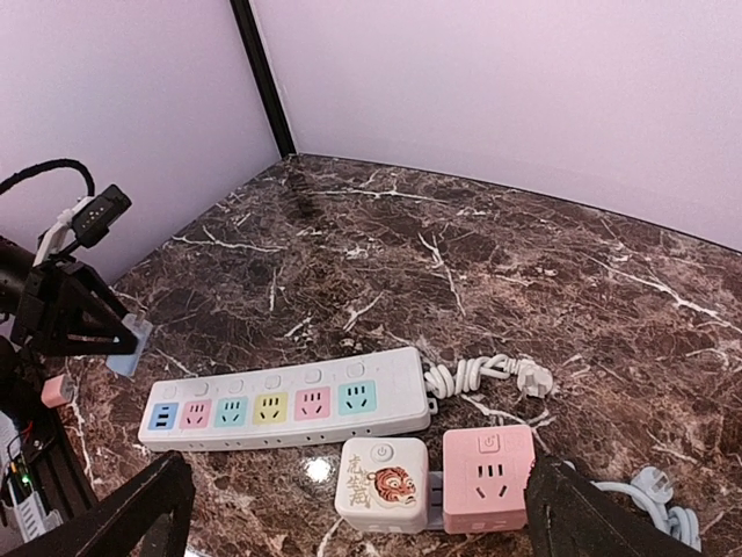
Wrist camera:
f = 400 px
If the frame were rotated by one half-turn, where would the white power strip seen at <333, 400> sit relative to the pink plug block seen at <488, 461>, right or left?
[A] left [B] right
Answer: [B] right
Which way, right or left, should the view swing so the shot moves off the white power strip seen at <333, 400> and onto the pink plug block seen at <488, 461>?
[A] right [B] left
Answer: [A] right
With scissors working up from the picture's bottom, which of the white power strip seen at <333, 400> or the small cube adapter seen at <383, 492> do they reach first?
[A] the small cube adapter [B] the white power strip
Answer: [A] the small cube adapter
